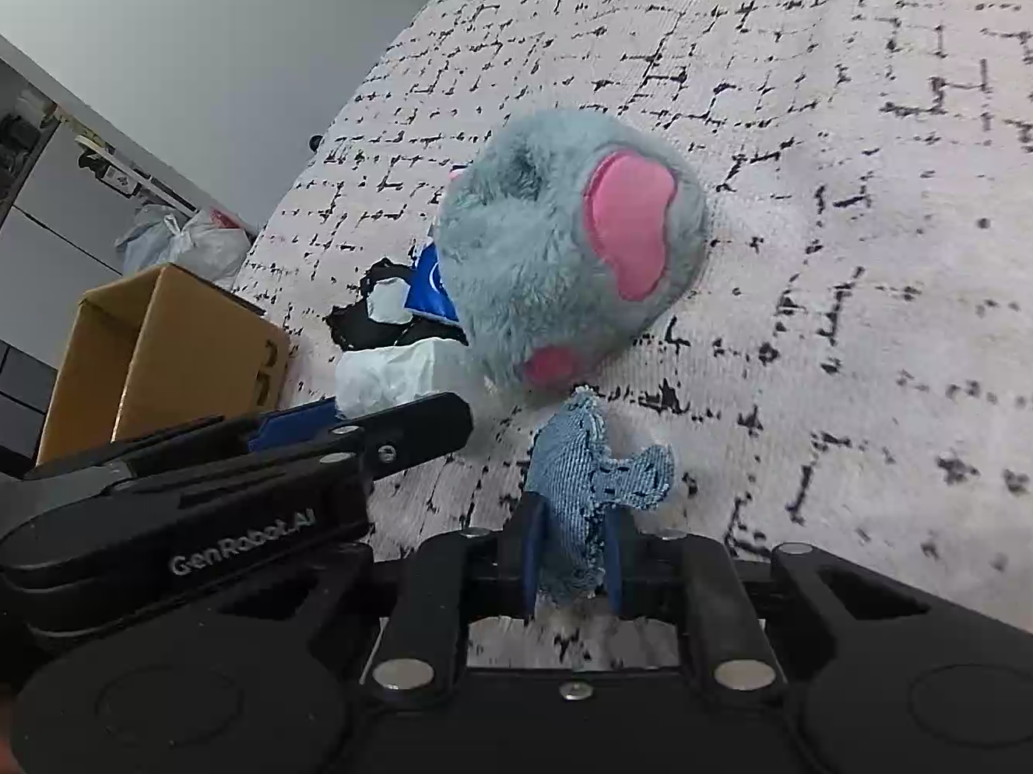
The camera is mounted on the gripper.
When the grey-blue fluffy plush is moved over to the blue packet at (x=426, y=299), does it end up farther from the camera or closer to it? farther
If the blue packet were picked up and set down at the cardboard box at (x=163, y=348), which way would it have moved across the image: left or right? left
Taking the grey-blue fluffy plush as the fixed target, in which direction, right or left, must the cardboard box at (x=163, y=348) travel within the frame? right
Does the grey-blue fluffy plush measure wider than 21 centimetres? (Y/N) N
